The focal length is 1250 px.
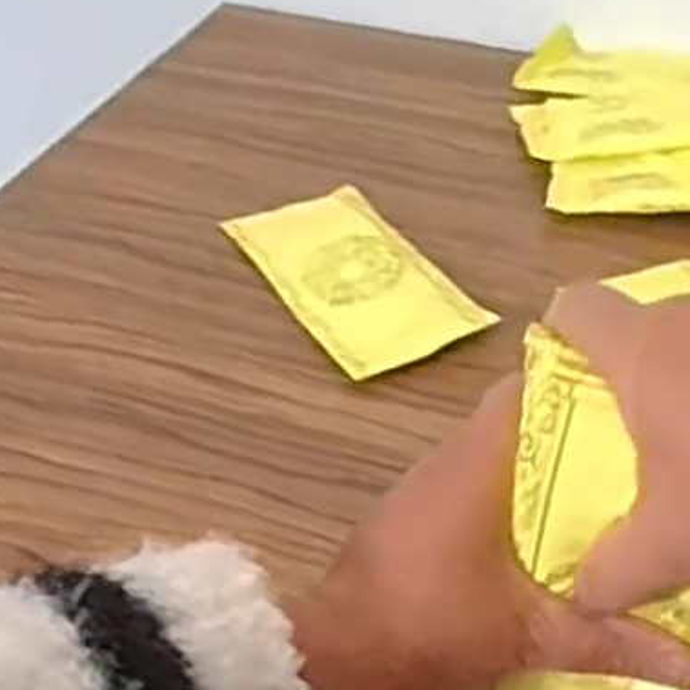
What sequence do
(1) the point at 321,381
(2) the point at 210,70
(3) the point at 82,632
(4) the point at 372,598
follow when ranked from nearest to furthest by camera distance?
(3) the point at 82,632 → (4) the point at 372,598 → (1) the point at 321,381 → (2) the point at 210,70

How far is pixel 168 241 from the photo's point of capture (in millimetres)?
744

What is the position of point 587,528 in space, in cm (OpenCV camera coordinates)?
(7.5, 5.7, 38.4)

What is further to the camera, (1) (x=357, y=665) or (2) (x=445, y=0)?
(2) (x=445, y=0)

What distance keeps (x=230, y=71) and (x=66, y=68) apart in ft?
0.609

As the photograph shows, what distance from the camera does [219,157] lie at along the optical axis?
0.814m

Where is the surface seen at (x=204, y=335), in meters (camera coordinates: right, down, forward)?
(-0.074, -0.005, 0.669)

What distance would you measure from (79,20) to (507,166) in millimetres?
383

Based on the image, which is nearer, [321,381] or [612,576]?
[612,576]

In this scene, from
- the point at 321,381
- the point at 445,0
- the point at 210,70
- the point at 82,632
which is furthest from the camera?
the point at 445,0

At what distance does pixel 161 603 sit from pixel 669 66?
0.661 meters

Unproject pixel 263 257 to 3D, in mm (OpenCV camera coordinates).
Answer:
(-47, -50, 725)

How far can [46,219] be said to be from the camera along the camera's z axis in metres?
0.755

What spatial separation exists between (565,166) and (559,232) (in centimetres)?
6.1

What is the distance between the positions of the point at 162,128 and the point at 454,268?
0.242 m

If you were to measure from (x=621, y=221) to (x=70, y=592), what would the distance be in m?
0.486

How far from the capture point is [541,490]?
0.380 metres

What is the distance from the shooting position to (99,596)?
0.353 m

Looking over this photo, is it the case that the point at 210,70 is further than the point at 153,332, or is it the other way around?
the point at 210,70

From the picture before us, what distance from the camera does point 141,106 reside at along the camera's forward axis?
845 mm

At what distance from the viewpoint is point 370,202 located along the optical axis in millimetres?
773

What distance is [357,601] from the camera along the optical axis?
38.2 cm

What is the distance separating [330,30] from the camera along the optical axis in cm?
90.8
